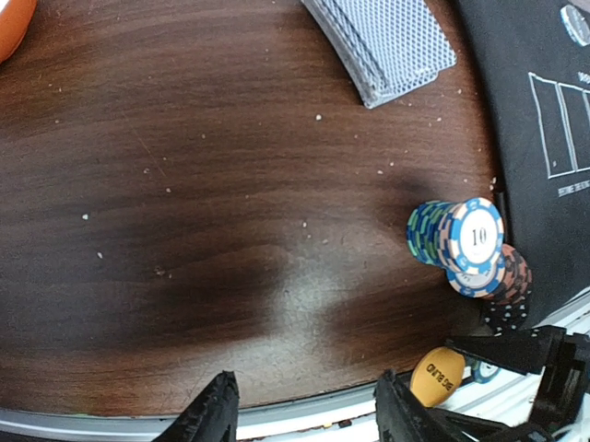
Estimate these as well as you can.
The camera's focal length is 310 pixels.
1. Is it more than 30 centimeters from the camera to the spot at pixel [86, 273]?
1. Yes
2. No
2
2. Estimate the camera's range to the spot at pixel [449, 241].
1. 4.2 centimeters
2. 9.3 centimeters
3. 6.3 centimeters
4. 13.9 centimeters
4
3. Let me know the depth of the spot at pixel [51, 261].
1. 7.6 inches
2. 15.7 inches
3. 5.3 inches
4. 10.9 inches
3
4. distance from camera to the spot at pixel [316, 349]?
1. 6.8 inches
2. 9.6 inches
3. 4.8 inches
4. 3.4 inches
1
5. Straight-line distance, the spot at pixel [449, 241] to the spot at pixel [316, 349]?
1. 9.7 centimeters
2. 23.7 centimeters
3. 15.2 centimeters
1
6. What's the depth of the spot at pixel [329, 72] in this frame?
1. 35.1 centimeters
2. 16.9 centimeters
2
